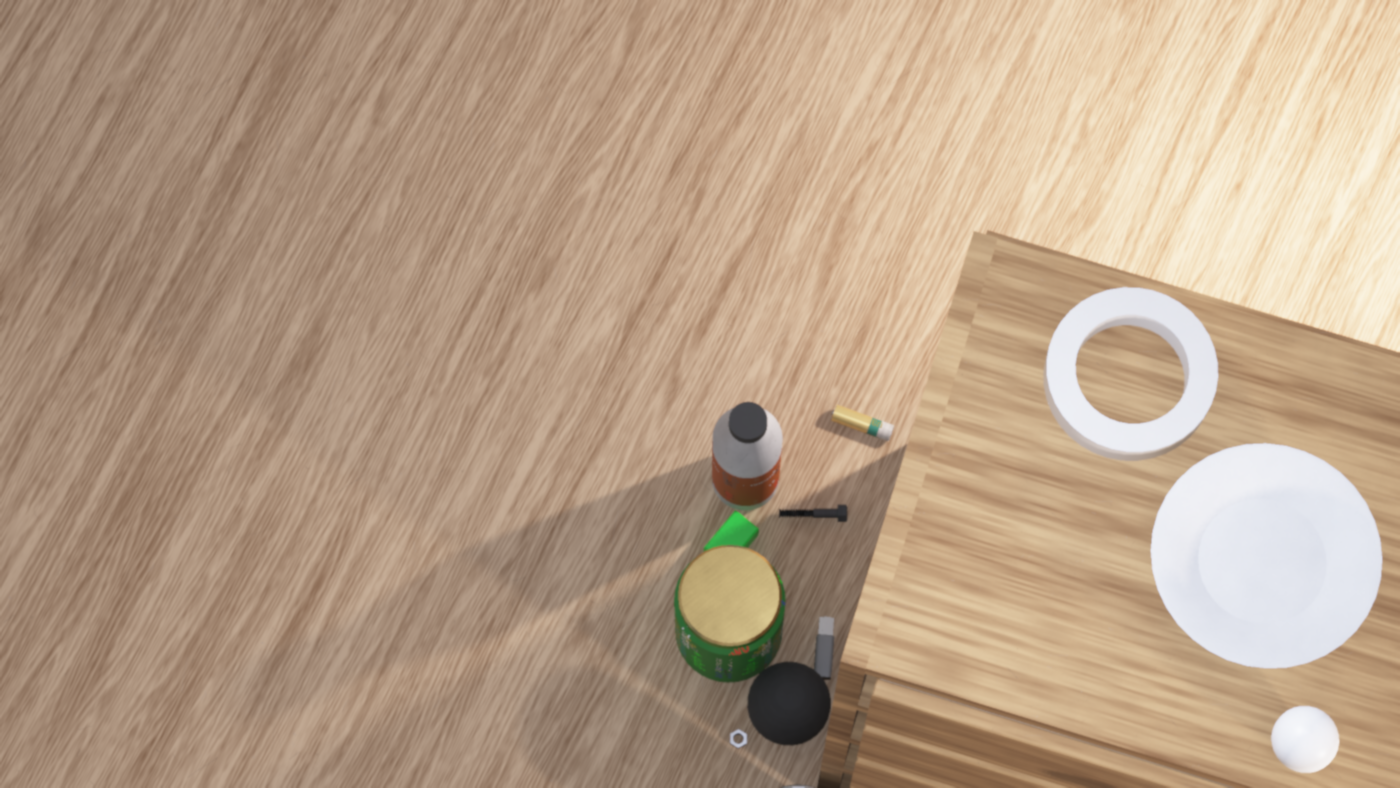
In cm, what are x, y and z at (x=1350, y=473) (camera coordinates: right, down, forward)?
(43.3, 5.3, 235.8)

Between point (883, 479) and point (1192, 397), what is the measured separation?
579 mm

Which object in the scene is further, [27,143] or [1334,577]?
[27,143]

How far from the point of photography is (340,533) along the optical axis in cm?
288.2

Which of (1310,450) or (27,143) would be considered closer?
(1310,450)

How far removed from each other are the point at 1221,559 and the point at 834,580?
0.58 meters

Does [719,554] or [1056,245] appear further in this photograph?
[1056,245]

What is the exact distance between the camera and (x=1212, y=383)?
2.35m

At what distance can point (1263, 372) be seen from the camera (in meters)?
2.38

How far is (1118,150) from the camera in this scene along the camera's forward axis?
297.3cm

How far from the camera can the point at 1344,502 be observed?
91.92 inches

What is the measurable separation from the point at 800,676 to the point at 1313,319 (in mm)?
534

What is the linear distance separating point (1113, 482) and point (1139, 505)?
23mm

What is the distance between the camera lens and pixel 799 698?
277.8cm

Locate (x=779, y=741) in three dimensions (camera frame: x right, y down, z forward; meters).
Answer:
(0.063, 0.274, 2.795)

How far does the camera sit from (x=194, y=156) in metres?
2.97

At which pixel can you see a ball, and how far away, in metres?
(1305,739), 2.265 metres

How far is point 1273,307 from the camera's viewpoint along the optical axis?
9.629 feet
